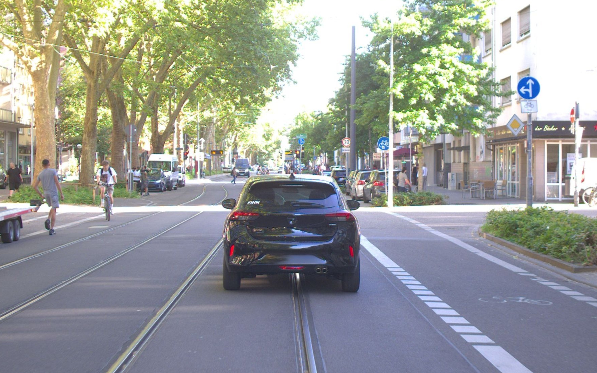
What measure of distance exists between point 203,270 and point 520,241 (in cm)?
925

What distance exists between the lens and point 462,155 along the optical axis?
7289 cm

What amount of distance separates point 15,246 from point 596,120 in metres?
31.7

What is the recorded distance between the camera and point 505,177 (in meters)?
57.7

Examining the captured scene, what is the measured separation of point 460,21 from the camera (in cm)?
4834

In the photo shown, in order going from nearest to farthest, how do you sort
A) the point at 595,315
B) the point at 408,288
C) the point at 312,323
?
the point at 312,323
the point at 595,315
the point at 408,288

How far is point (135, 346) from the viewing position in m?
9.98

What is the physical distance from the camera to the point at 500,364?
9.45 metres

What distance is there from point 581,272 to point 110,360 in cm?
1121

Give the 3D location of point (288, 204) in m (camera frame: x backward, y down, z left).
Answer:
(-13.60, 0.21, 0.12)

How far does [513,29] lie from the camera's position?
5679 cm

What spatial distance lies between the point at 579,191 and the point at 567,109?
5967 millimetres

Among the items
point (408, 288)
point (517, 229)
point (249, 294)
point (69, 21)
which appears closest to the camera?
point (249, 294)

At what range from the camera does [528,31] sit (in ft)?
173

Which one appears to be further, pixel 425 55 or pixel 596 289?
pixel 425 55

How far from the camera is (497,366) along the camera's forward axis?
368 inches

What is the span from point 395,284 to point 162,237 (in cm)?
1053

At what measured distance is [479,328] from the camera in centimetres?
1164

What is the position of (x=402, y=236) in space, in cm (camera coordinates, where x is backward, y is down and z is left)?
(-2624, 114, -236)

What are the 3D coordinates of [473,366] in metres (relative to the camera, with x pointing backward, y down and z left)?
(-9.24, 1.43, -1.40)

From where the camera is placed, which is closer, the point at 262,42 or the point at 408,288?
the point at 408,288

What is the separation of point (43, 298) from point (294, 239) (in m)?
3.08

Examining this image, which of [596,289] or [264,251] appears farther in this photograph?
[596,289]
